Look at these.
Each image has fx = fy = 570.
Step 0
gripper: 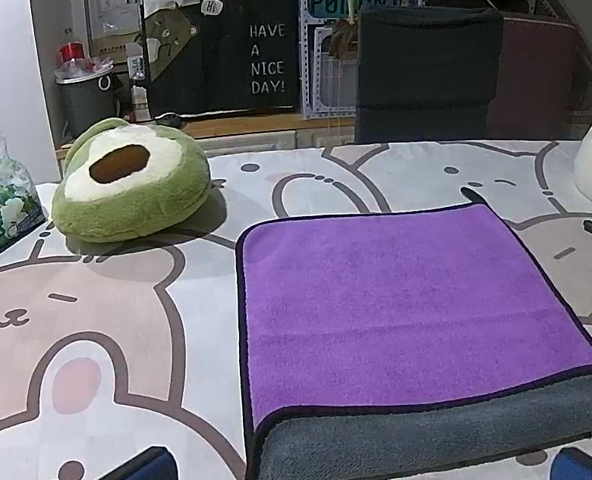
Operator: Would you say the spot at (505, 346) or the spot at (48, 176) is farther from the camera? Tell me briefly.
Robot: The spot at (48, 176) is the farther one.
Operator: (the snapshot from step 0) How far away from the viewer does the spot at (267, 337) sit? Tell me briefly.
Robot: Its depth is about 0.46 m.
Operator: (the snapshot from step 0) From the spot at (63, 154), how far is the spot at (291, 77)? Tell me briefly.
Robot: roughly 1.00 m
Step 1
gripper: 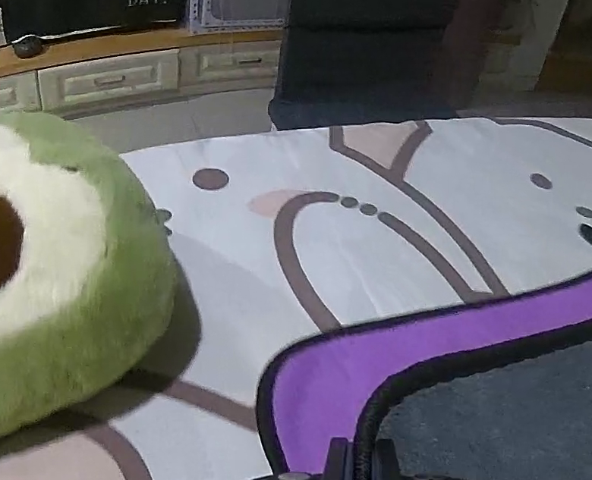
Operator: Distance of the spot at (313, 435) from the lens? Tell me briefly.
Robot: I'd estimate 0.25 m.
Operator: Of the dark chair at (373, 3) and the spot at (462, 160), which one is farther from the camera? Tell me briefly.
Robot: The dark chair at (373, 3) is the more distant one.
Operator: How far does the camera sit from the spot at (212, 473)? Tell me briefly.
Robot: Estimated at 0.23 m.
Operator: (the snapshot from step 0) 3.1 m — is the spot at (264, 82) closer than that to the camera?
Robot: Yes
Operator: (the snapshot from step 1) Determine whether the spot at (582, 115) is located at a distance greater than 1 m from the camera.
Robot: Yes
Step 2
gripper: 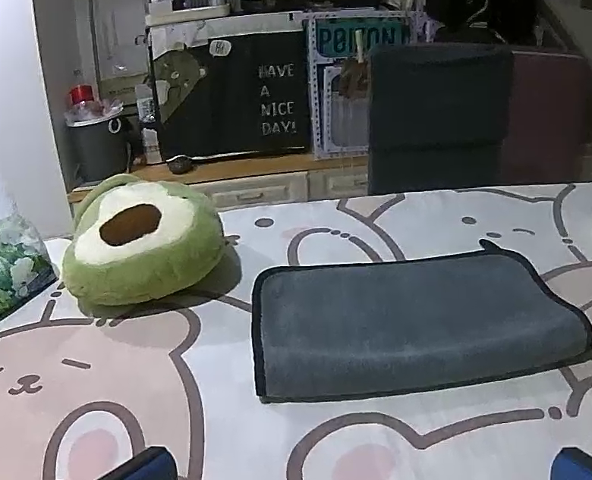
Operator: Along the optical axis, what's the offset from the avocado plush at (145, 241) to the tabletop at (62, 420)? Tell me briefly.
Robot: Depth difference is -0.10 m.
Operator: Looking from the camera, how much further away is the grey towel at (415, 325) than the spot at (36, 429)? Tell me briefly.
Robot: It's 0.07 m farther away.
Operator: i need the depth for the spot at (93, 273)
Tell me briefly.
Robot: Approximately 0.55 m.
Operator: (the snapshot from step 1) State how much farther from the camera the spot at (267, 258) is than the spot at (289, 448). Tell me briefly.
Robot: Around 0.10 m deeper.
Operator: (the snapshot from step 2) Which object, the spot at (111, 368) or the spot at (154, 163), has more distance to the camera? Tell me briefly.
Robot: The spot at (154, 163), by depth.
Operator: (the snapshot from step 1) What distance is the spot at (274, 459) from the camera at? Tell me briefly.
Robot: The depth is 0.24 m.
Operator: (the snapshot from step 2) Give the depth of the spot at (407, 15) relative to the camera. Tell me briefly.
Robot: About 2.12 m from the camera.
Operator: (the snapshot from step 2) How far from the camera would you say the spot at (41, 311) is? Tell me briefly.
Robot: The spot at (41, 311) sits about 0.60 m away.
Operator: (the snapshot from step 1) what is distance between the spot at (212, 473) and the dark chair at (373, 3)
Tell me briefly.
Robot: About 1.01 m apart.
